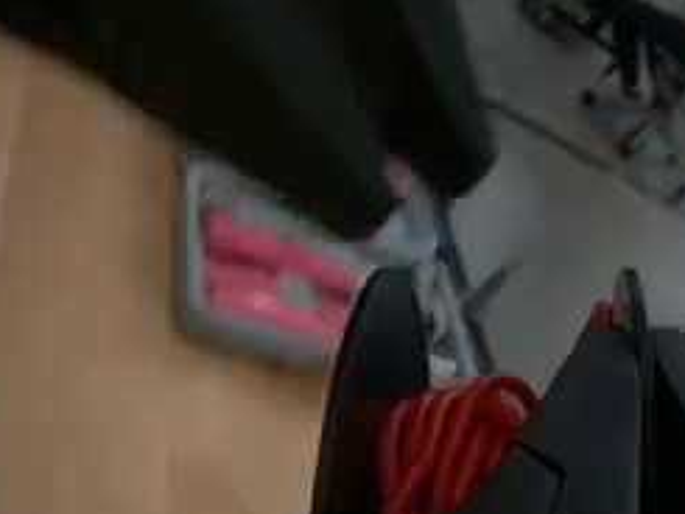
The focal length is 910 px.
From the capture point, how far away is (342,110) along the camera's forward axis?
10.3 cm

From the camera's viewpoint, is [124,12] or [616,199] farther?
[616,199]

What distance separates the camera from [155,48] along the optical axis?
109mm

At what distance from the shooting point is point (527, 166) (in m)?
3.053

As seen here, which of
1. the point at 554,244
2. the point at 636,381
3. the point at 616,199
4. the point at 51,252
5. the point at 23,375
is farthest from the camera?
the point at 616,199

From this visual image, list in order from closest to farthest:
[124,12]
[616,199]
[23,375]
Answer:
[124,12], [23,375], [616,199]

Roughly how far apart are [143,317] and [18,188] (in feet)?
0.306

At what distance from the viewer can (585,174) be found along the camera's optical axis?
3.365 meters

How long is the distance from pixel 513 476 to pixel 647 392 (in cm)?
2.2

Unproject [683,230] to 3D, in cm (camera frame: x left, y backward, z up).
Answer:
(-143.0, -363.7, 10.7)

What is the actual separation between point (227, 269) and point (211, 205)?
0.158ft

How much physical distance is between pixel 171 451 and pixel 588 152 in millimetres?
3271

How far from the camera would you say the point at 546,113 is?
350.2 centimetres

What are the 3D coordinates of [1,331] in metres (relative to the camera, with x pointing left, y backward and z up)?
(0.148, -0.452, -0.032)

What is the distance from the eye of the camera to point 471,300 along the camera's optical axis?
0.659m

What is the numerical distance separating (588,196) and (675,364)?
3.272m

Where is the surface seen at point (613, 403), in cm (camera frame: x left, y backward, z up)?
(-2.4, -7.9, -1.3)

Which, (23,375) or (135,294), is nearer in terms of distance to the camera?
(23,375)

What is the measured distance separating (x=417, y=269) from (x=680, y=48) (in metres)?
3.500

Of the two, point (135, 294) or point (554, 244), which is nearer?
point (135, 294)

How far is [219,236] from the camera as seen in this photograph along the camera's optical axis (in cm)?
54.7

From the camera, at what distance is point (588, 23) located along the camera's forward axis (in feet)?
13.328

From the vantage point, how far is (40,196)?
521mm
